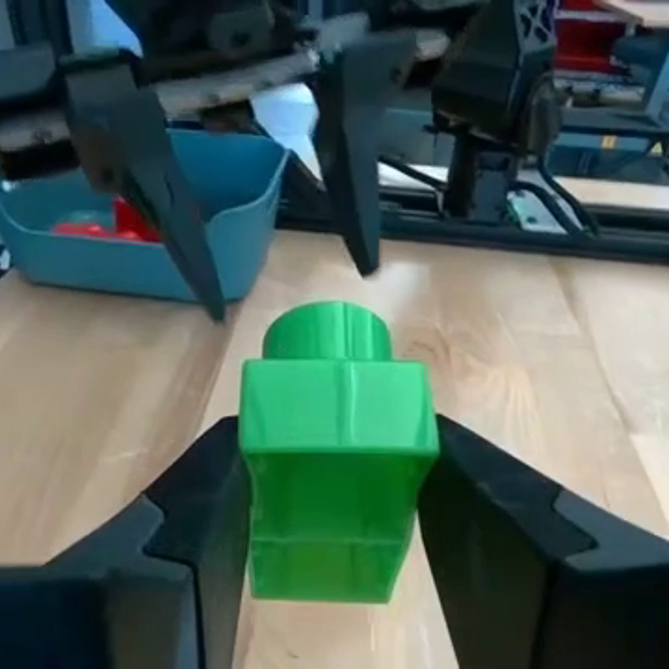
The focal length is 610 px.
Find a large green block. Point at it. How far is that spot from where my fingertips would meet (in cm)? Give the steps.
Where the fingertips would meet: pixel (330, 442), depth ≈ 10.9 cm
Large green block: pixel (335, 411), depth ≈ 9.1 cm
Ahead = object depth - fingertip depth = 9.1 - 10.9 = -1.8 cm
Right of the fingertips ≈ -0.1 cm
Down from the fingertips ≈ -0.8 cm
Straight-line distance = sqrt(ahead^2 + right^2 + down^2) = sqrt((-1.8)^2 + (-0.1)^2 + (-0.8)^2) = 2.0 cm
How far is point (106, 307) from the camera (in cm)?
41.9
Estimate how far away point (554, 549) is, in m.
0.062
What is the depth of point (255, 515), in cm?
10.0
